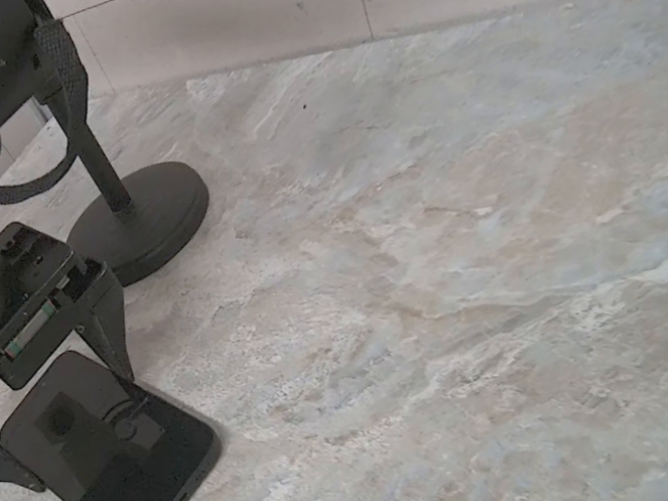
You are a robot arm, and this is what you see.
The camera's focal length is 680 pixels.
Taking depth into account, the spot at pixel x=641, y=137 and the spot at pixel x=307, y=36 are 290 millimeters apart.
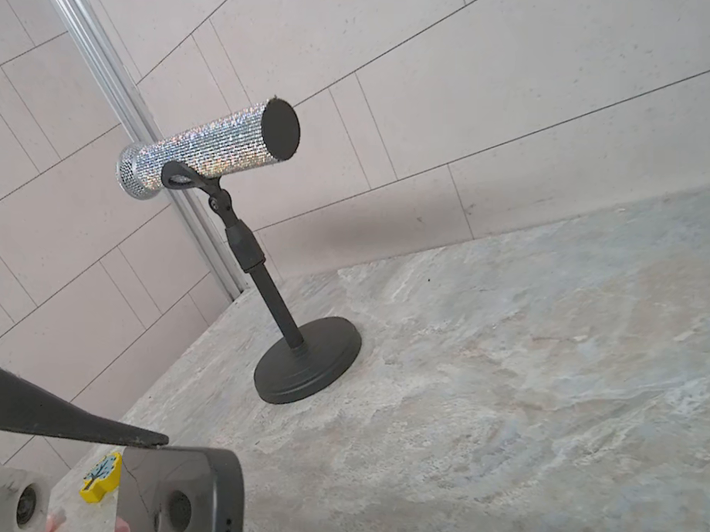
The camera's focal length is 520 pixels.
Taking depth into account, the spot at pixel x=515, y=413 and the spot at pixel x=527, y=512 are 74 millimeters apart.
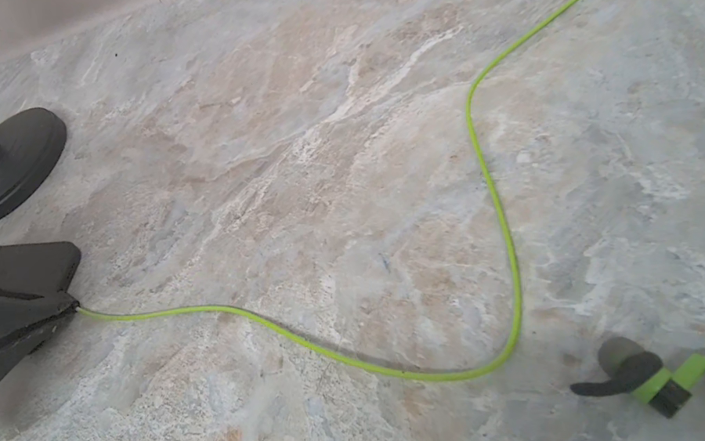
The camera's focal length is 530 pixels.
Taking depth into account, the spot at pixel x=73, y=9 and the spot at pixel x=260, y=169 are 379 millimeters apart.
